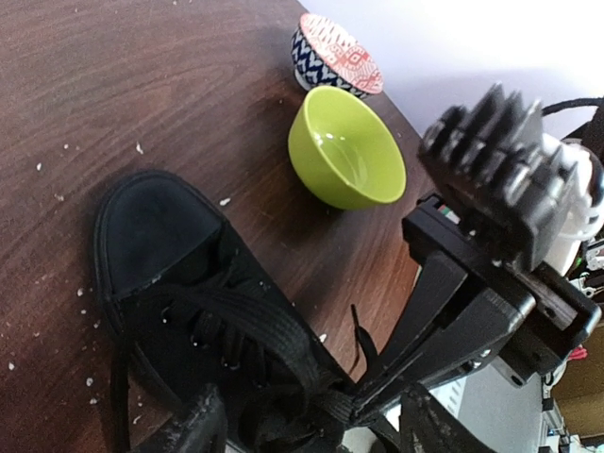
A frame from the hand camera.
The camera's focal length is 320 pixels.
> My fingers vs the lime-green bowl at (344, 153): how far apart, left to right? No need to be exact. Write numbers in words.
Right twenty-nine millimetres
> My fingers vs the black shoe at (198, 315): how far apart, left to right? No need to be exact. Write numbers in words.
Left forty-nine millimetres
> Would moving the gripper 80 millimetres in its pointing direction leave it still before the black shoe at (198, 315)?
No
> What's the approach distance from the fingertips to the lime-green bowl? No need to be exact. Write numbers in words.
Two hundred thirty-seven millimetres
> on the wrist cam picture how far up or down is the lime-green bowl from where the fingers aim
No need to be exact. Write numbers in words.
Up thirty-seven millimetres
